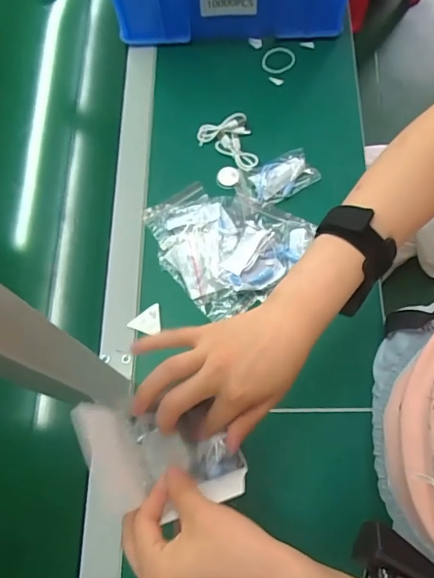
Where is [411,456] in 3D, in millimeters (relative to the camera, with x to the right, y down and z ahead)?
(150, 129, 324)

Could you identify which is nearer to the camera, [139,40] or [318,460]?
[318,460]

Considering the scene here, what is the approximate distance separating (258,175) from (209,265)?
144mm

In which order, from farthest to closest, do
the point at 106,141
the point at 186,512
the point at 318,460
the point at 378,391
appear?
the point at 106,141, the point at 318,460, the point at 378,391, the point at 186,512

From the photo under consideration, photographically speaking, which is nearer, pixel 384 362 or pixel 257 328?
pixel 257 328

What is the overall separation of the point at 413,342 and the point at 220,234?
25.8cm

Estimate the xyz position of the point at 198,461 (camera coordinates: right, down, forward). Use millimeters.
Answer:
(-14, 138, 346)

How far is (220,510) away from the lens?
276 mm

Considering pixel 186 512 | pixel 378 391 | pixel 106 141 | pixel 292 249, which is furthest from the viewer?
pixel 106 141

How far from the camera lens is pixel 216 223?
56.1 cm

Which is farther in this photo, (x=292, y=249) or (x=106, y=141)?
(x=106, y=141)

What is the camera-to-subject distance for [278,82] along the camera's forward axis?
677 mm

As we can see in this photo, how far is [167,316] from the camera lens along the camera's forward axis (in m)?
0.553

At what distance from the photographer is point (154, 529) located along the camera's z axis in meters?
0.274

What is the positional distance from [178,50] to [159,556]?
676 millimetres

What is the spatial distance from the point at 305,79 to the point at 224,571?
2.187 ft

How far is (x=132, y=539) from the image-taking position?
10.71 inches

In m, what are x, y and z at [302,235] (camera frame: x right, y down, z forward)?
(0.107, -0.063, 0.550)

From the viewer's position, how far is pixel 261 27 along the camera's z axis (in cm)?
68.1

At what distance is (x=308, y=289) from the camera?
1.098 ft

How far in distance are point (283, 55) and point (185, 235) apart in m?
0.339

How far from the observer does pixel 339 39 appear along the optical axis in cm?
70.6

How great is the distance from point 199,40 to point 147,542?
2.195ft
